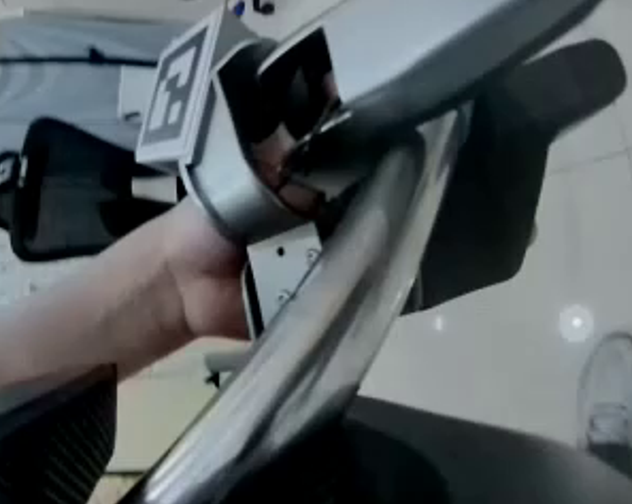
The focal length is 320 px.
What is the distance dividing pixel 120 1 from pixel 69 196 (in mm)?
2180

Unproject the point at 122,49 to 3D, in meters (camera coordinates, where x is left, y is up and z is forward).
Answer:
(1.380, 1.581, 1.858)

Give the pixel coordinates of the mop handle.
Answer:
(292, 356)

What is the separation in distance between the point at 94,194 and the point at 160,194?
0.742 ft

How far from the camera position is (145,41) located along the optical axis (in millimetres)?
1965

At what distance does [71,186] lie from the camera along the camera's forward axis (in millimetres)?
798

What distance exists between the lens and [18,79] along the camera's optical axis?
1406mm

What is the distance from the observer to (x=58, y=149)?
773mm

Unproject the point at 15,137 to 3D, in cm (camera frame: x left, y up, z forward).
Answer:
(193.7, 76.0, 141.1)

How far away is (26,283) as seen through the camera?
1.456 meters

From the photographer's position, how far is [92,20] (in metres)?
1.752

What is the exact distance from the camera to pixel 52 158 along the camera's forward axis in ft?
2.472

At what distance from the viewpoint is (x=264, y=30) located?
1.506 m
